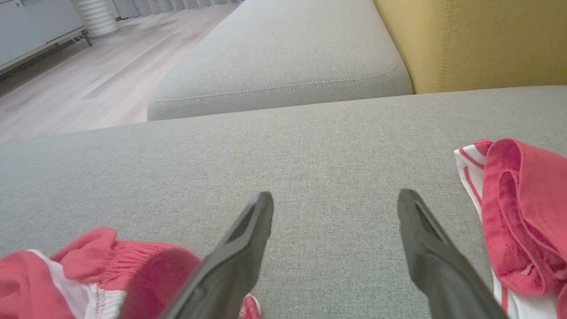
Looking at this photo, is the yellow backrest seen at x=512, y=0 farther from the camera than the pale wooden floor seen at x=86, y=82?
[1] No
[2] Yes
1
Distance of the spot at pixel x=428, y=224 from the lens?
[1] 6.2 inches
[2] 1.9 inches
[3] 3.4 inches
3
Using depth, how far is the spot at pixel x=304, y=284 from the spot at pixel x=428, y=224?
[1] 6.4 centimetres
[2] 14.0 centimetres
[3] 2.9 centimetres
2
